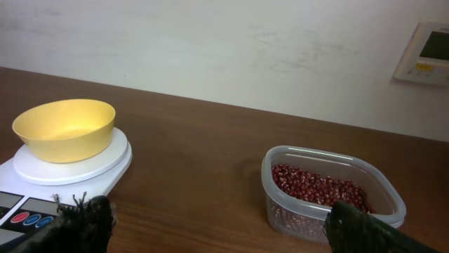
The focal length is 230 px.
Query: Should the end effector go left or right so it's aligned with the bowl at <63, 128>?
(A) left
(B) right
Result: A
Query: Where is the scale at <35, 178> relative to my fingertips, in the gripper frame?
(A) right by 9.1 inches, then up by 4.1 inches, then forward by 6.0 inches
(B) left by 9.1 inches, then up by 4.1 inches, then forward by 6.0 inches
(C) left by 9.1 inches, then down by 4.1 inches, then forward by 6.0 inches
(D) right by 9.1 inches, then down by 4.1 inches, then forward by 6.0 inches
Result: C
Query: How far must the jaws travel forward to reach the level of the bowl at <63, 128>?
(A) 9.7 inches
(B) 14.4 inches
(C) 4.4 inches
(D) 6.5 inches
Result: A
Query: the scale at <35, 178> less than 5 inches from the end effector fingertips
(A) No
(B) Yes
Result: A
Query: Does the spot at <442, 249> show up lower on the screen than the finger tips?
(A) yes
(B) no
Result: A
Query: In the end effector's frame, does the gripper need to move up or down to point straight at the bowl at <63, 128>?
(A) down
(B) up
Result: A
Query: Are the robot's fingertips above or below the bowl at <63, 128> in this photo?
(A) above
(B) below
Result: B
